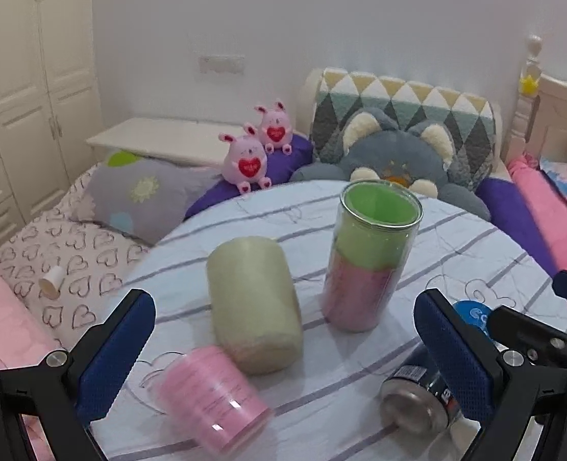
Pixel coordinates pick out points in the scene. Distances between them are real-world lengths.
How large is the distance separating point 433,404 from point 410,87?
3.548 ft

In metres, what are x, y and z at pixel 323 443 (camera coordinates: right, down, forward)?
(0.031, 0.165, 0.201)

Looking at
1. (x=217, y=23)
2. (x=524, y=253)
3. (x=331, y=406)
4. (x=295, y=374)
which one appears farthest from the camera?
(x=217, y=23)

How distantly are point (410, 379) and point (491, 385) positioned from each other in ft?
0.490

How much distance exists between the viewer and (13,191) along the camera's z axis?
122.8 cm

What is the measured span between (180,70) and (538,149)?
1.682m

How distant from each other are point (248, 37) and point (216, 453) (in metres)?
1.396

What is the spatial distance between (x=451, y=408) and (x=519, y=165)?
1162mm

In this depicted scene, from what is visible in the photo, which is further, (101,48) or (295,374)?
(101,48)

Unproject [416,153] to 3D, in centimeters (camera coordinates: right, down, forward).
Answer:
(40.1, -22.3, 86.6)

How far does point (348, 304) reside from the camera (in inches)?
10.69

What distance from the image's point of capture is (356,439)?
202 mm

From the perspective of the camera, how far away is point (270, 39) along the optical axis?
1.140 meters

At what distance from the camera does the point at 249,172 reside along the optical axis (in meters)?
0.750

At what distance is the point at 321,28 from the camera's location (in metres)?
1.045

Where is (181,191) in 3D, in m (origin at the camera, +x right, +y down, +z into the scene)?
(-0.341, -0.126, 1.014)

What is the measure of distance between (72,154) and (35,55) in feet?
2.177

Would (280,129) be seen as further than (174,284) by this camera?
Yes

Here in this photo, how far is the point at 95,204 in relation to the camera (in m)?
1.068

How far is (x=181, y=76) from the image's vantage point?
1383 millimetres

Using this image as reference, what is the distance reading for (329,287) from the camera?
28.2cm

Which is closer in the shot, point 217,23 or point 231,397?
point 231,397

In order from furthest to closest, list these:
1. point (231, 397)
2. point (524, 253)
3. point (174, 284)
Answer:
1. point (524, 253)
2. point (174, 284)
3. point (231, 397)
